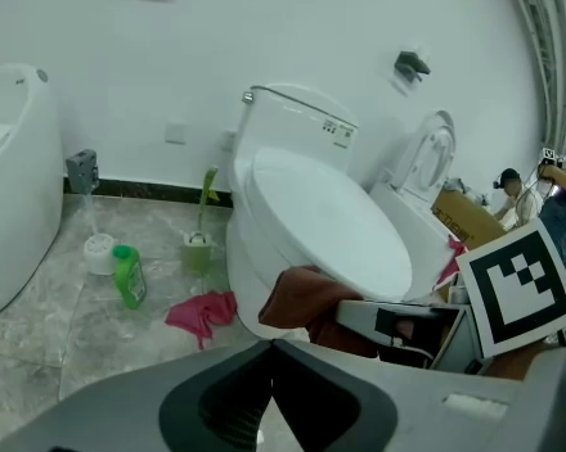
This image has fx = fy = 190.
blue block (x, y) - Not in the image
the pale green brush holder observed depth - 0.62 meters
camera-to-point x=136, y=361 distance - 0.35 meters
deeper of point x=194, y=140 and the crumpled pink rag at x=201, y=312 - Point x=194, y=140
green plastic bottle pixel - x=129, y=274
